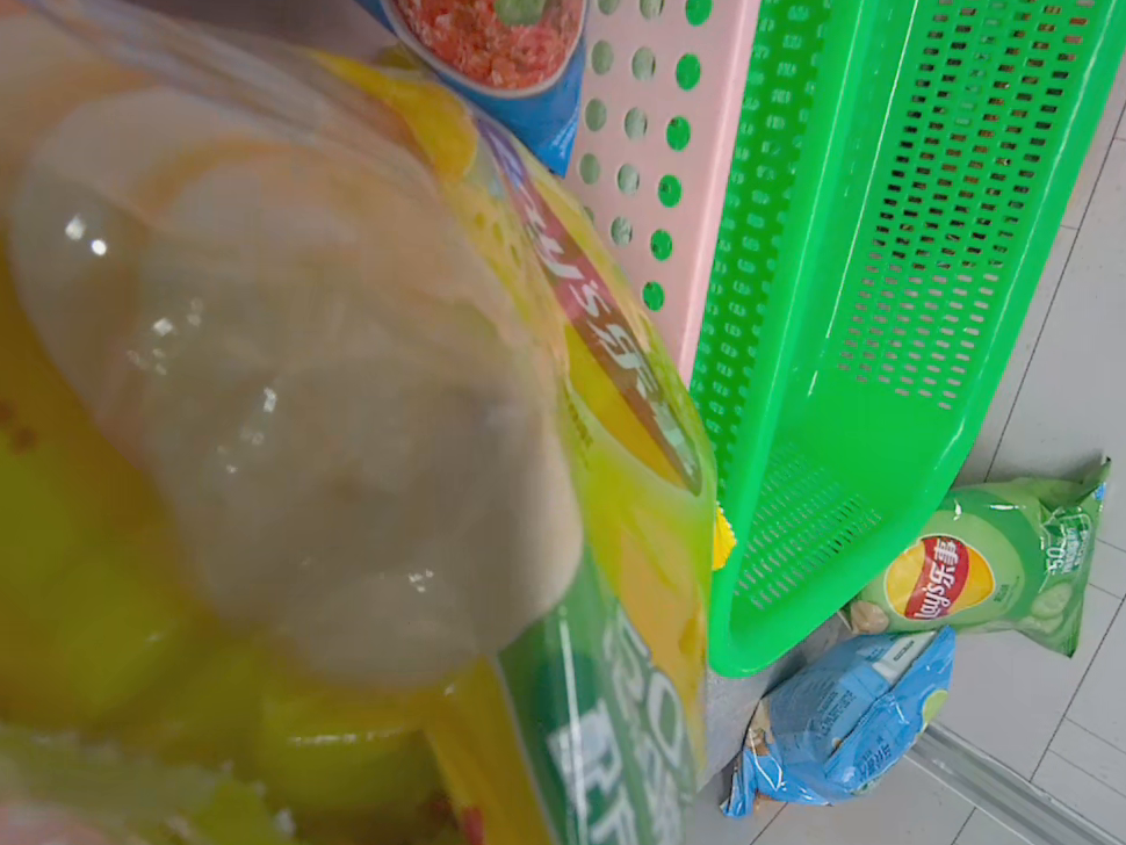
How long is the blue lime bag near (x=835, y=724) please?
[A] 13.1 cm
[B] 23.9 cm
B
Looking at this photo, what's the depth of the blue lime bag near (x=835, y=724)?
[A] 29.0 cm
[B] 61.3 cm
B
